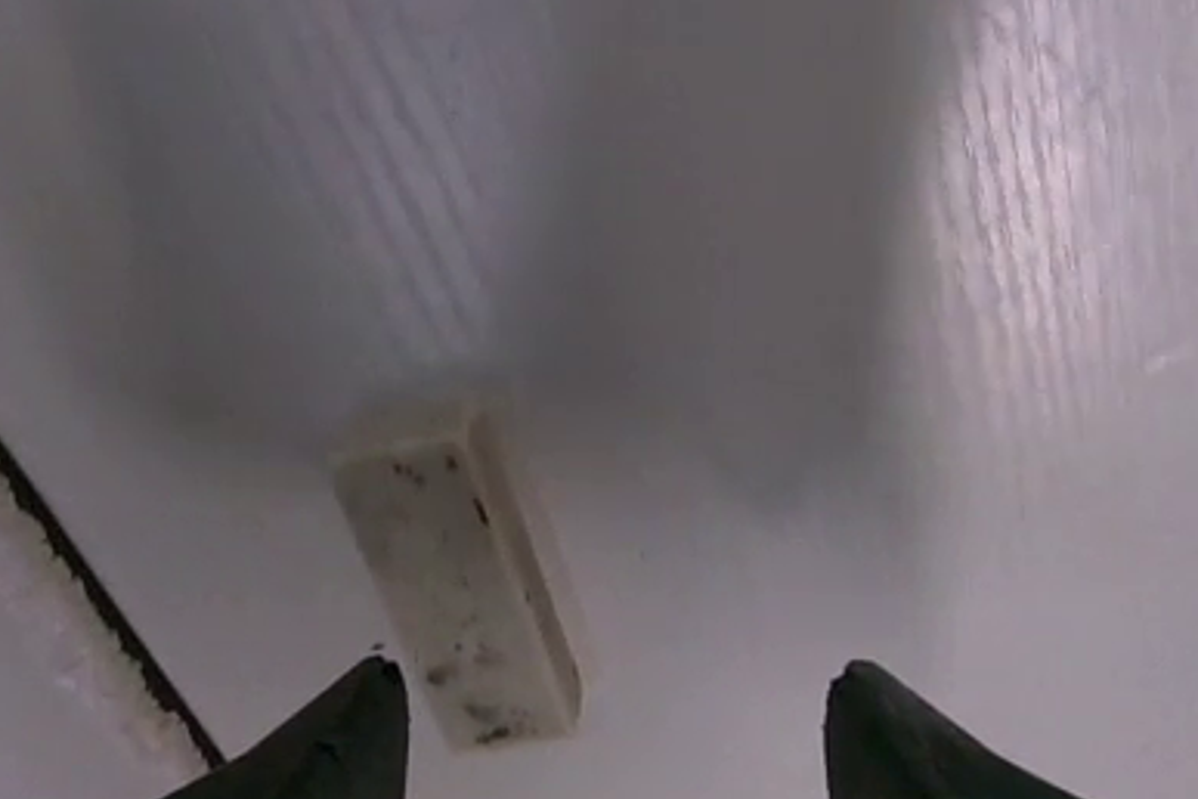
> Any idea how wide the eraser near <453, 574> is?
2.4 cm
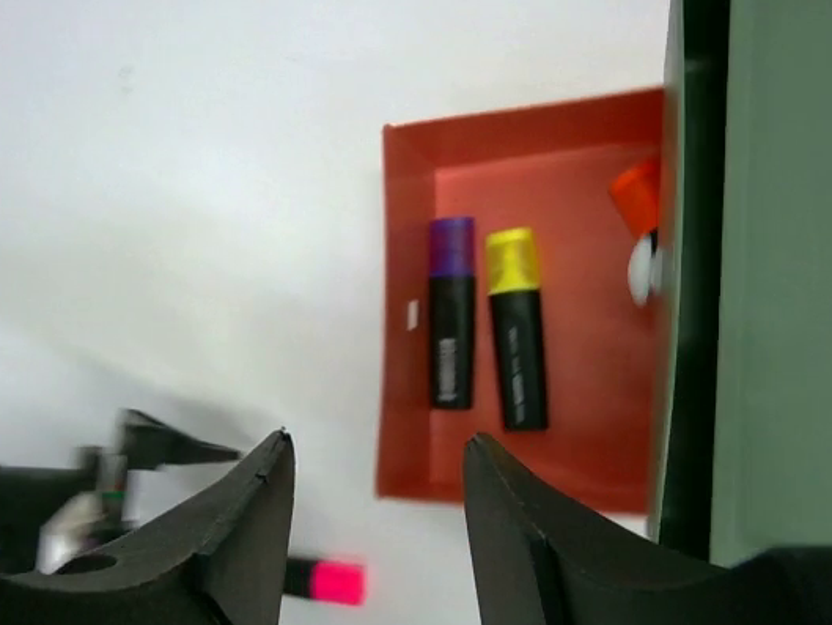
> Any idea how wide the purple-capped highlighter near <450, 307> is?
2.4 cm
